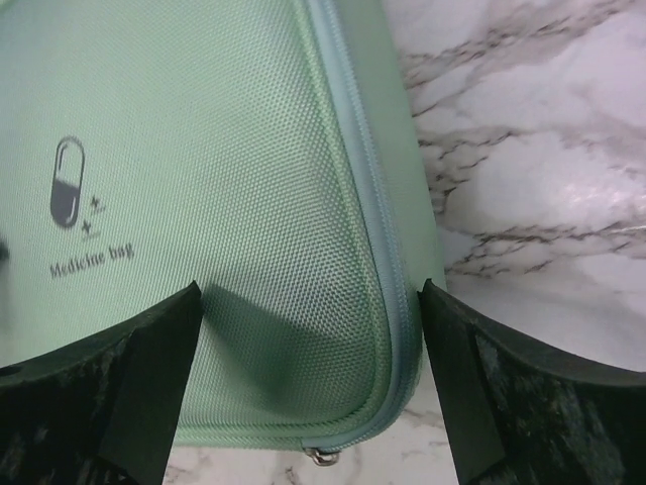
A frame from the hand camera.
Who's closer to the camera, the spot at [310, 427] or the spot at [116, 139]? the spot at [310, 427]
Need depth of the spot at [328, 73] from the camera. 0.123 metres
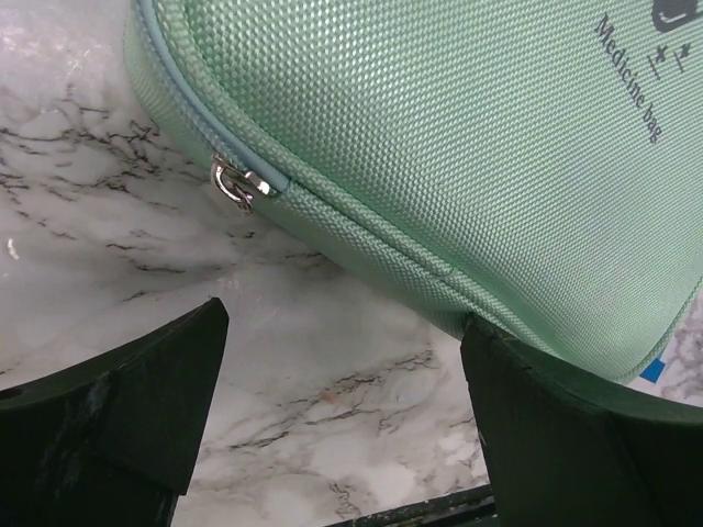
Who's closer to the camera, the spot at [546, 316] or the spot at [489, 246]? the spot at [489, 246]
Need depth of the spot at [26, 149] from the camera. 0.141 metres
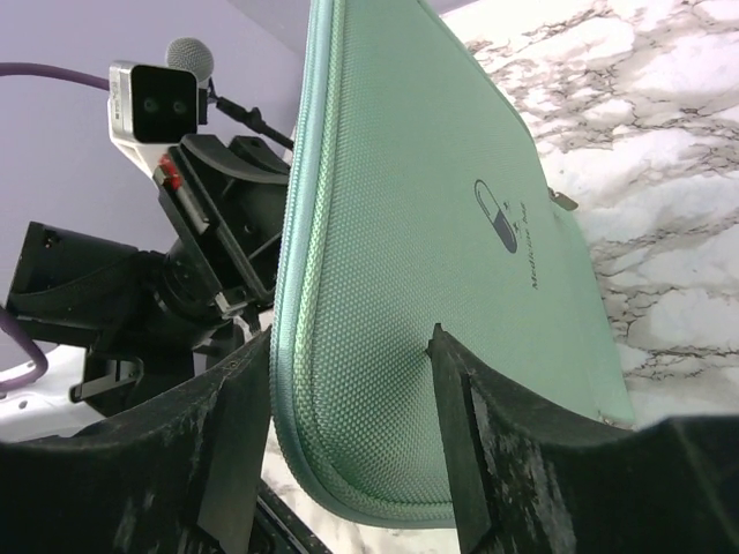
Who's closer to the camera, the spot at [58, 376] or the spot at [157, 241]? the spot at [58, 376]
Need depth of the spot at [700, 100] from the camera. 0.365 metres
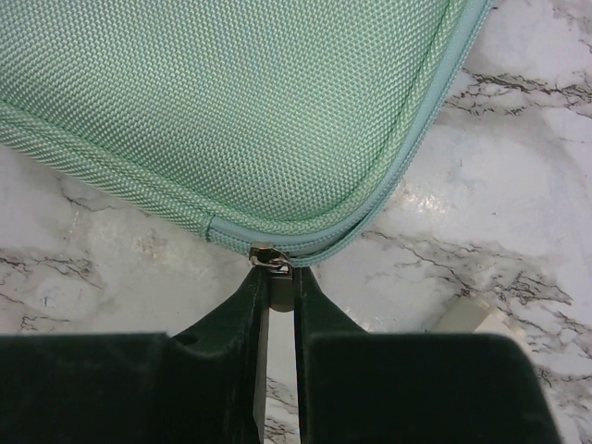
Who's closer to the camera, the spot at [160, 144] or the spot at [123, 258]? the spot at [160, 144]
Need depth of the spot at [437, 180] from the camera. 0.209 metres
